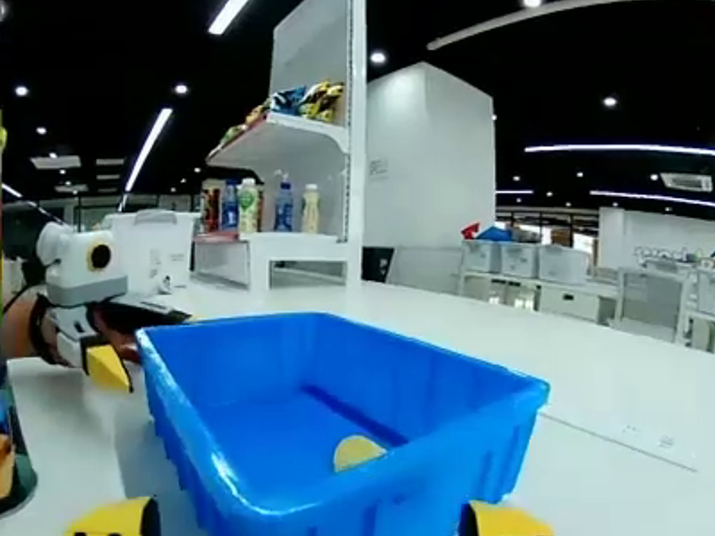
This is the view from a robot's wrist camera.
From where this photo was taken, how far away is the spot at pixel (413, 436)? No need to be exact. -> 24 centimeters
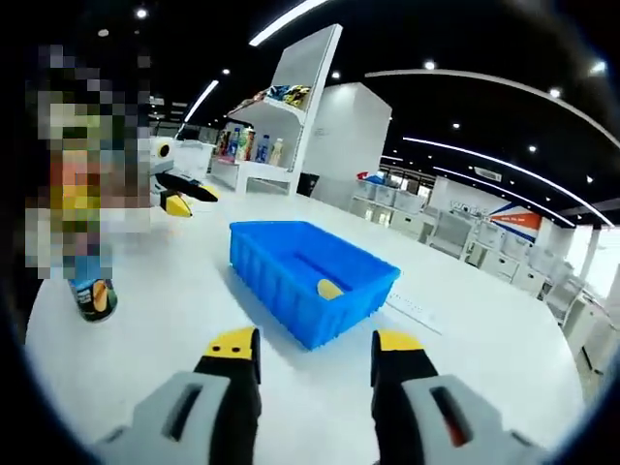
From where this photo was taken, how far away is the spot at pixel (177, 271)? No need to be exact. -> 26 centimeters
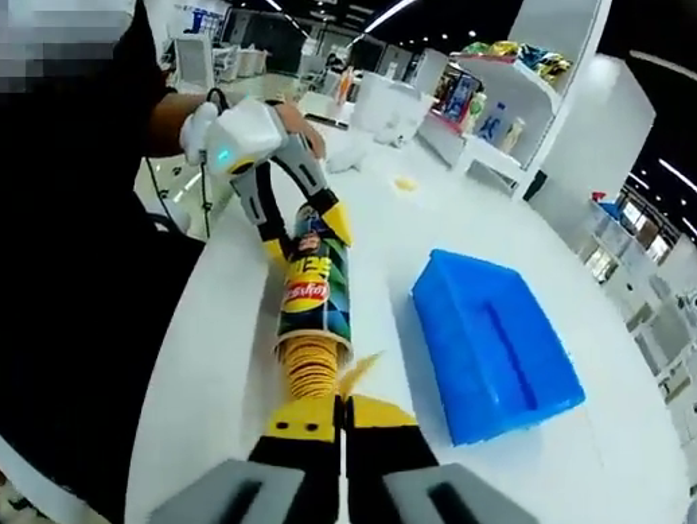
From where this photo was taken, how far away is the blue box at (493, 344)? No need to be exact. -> 35 centimeters
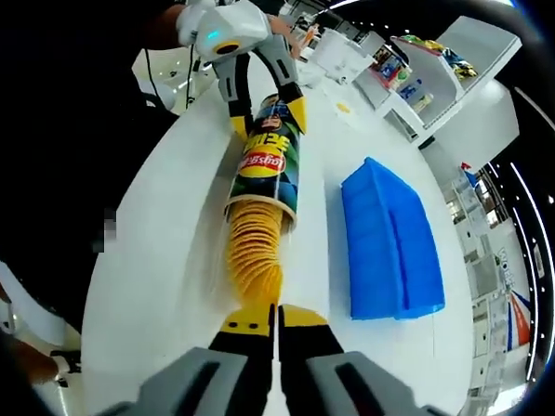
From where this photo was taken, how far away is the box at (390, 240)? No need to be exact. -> 19 centimeters
